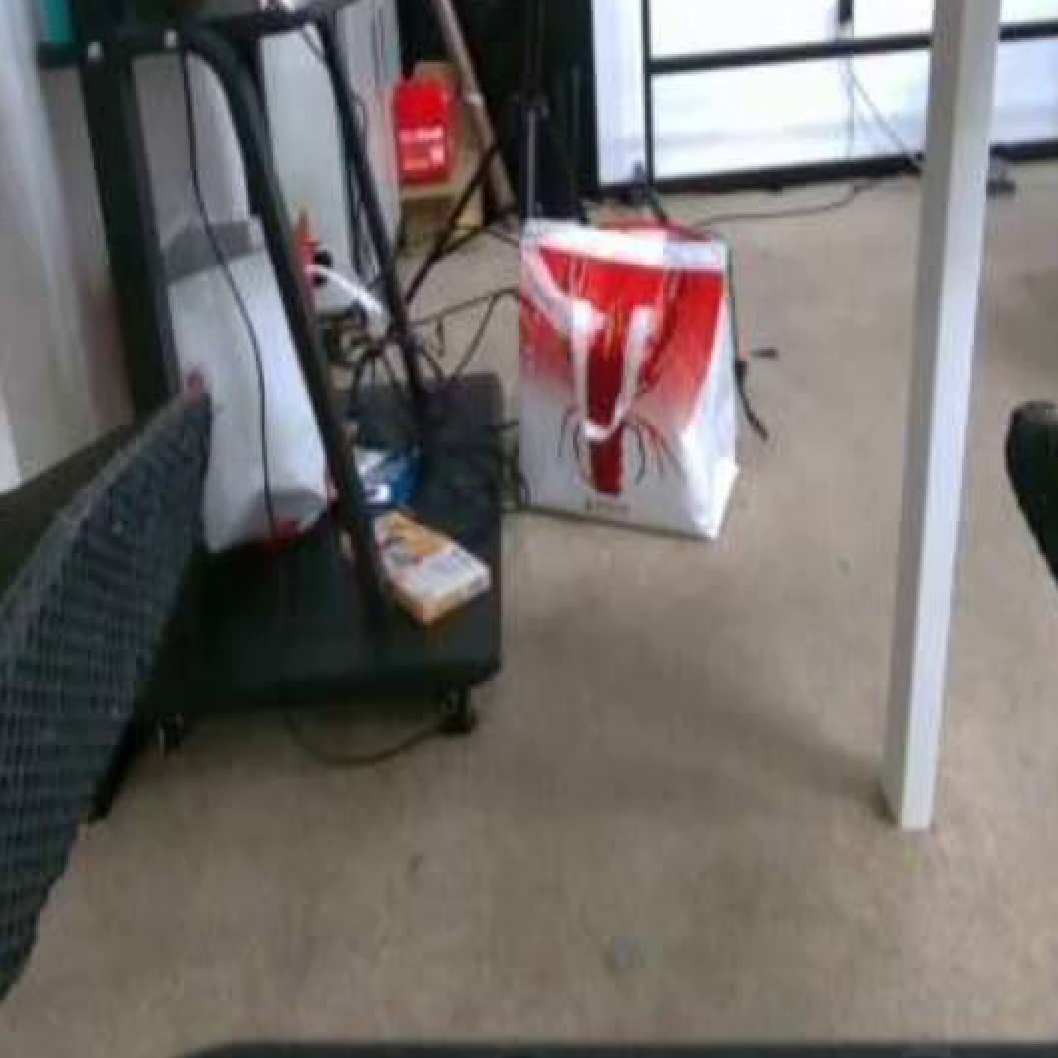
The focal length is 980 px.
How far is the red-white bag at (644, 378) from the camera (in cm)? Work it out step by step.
Real size ≈ 29.3 cm
Edges: (520, 376), (734, 381)
Apparent size = √((734 - 520)² + (381 - 376)²) = 214 px
Depth = focal length × real size / apparent size = 980 × 29.3 / 214 = 134.2 cm
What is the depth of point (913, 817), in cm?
86.9
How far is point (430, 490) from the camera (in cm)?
130.2
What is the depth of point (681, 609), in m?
1.197
